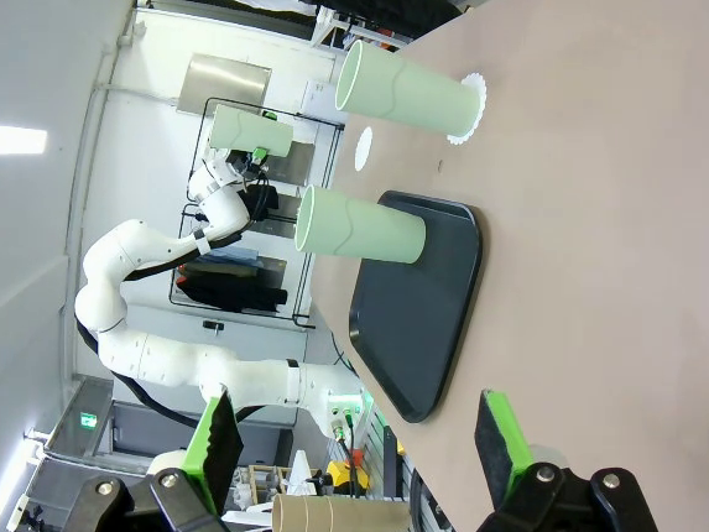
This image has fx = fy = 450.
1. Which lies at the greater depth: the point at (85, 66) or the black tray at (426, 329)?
Probably the point at (85, 66).
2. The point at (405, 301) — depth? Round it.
0.6 metres from the camera.
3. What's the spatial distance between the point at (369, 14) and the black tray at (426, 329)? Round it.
Roughly 2.2 metres.
